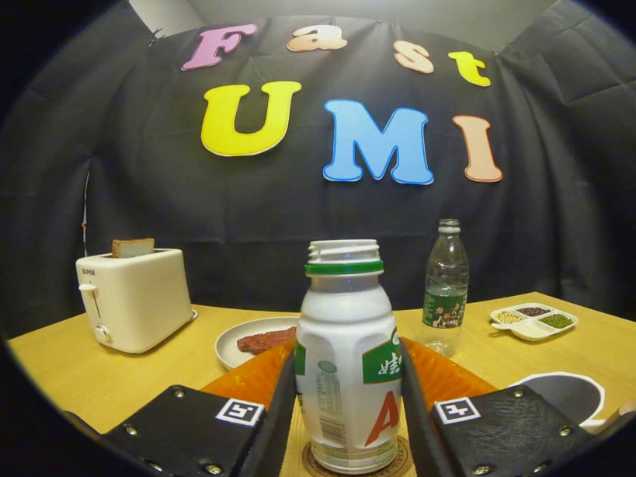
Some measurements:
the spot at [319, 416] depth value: 95 millimetres.
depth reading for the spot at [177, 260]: 394 millimetres.
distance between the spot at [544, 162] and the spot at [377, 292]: 994 millimetres.
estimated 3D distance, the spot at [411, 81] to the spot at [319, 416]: 953 millimetres.
